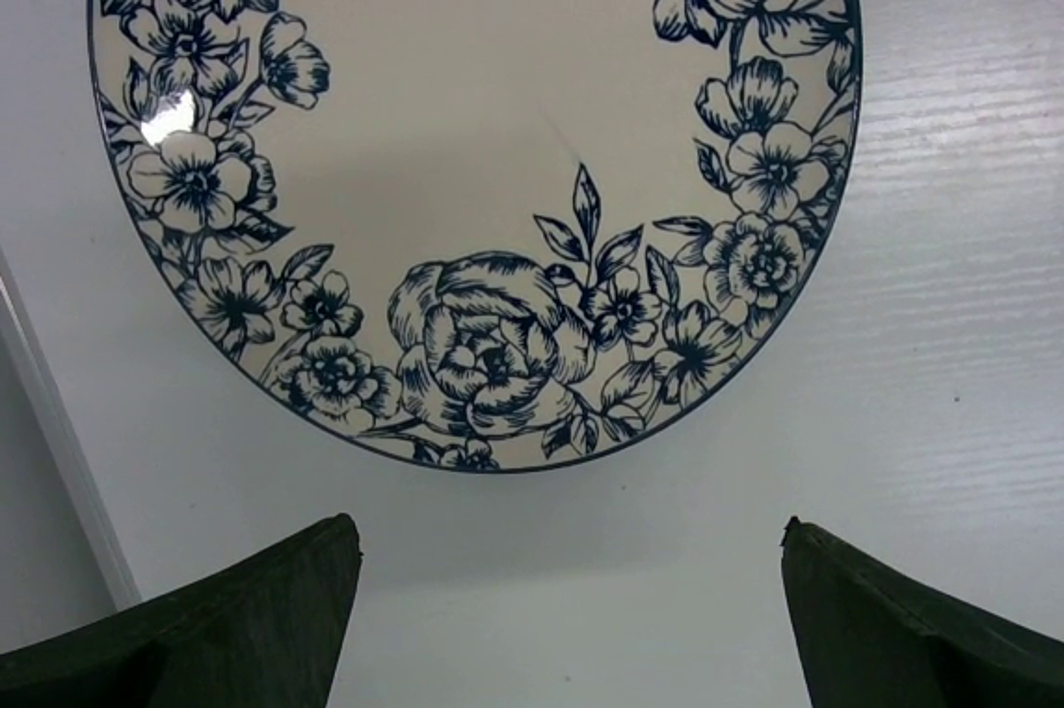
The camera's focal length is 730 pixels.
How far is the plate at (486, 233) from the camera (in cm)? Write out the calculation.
Real size ≈ 20.7 cm
Edges: (140, 236), (826, 236)
Apparent size = 826 - 140 = 686 px
Depth = focal length * real size / apparent size = 730 * 20.7 / 686 = 22.0 cm
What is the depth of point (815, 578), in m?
0.128
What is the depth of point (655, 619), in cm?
28.3
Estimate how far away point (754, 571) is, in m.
0.273
